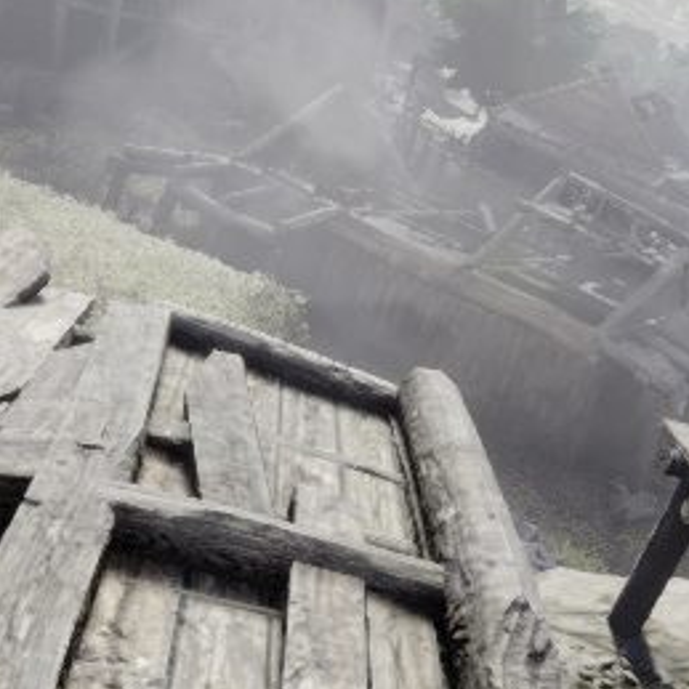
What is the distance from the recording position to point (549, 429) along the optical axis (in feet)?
75.7

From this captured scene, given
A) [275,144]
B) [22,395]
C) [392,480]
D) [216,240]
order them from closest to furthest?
[22,395], [392,480], [216,240], [275,144]

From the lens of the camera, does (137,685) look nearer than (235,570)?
Yes

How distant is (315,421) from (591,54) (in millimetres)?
53090

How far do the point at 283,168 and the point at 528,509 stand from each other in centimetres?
1452

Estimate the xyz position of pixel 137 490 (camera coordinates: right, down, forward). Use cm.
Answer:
(-95, 72, 430)

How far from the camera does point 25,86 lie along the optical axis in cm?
3407

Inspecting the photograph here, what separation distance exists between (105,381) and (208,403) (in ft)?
1.88

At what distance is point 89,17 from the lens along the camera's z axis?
125 ft

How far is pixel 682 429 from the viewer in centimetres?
946

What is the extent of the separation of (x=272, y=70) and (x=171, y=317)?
4029 cm

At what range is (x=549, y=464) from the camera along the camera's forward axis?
22751 millimetres

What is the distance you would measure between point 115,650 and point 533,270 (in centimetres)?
2537

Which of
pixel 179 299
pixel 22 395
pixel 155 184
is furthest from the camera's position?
pixel 155 184

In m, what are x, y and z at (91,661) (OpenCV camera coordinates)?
(-0.98, 1.28, 3.59)

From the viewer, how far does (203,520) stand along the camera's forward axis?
4.31 meters

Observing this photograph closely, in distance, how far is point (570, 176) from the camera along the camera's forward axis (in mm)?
27007

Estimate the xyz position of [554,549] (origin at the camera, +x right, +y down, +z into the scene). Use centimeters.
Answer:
(480, 467, 1854)

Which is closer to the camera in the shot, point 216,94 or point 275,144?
point 275,144

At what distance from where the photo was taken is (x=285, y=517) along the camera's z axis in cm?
491

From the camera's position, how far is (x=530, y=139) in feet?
132

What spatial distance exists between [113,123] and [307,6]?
49.1 ft

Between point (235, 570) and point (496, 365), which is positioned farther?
point (496, 365)
